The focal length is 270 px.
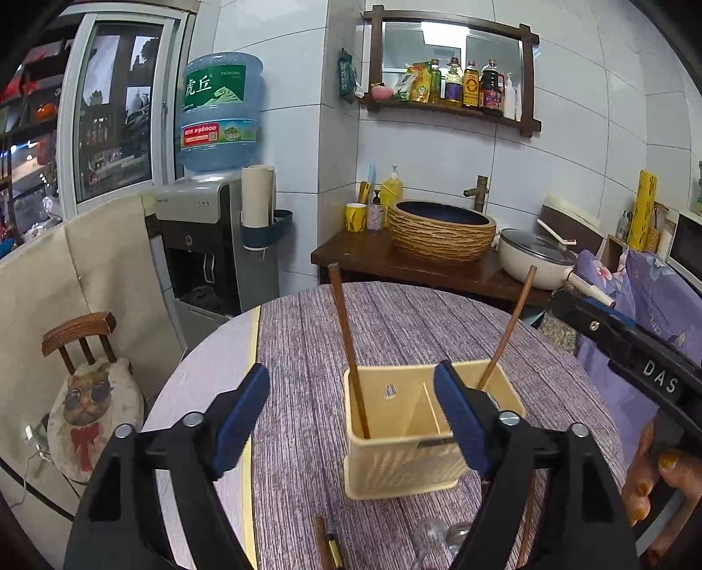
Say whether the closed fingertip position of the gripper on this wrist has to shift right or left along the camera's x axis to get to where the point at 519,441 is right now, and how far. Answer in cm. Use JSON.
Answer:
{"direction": "right", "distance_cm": 5.0}

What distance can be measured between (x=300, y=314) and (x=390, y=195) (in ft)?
2.39

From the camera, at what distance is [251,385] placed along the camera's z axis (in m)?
0.09

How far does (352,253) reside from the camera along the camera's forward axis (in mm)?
853

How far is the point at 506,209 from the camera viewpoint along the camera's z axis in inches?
38.95

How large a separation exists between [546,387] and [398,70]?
1235mm

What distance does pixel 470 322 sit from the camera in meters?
0.54

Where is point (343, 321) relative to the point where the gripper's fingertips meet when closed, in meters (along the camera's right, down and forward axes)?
(-0.006, -0.016, 0.059)

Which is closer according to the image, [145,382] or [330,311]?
[330,311]

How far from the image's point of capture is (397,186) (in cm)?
104.4

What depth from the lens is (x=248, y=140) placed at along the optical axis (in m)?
0.67

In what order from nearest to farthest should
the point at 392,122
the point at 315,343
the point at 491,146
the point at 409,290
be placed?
1. the point at 315,343
2. the point at 409,290
3. the point at 491,146
4. the point at 392,122

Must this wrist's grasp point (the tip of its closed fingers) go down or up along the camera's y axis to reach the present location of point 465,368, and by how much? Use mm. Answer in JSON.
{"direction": "down", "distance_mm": 32}

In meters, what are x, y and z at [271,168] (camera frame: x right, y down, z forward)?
(-0.213, -0.334, 0.633)

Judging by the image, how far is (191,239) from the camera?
689 millimetres

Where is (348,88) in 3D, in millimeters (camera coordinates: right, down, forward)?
(-13, -695, 712)

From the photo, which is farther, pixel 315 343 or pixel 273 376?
pixel 315 343

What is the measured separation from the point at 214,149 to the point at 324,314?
0.56 metres

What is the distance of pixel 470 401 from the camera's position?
0.08m

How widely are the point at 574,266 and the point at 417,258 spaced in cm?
53.3

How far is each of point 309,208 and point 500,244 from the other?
629 mm

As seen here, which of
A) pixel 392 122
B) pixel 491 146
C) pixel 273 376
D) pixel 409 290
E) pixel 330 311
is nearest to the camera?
pixel 273 376

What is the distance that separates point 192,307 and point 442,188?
108.7cm

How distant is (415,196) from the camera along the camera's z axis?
43.07 inches

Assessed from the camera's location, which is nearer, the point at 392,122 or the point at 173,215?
the point at 173,215

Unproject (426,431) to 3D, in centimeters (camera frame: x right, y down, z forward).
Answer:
(6.6, 12.1, 21.0)

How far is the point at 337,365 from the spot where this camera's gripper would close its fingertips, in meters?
0.30
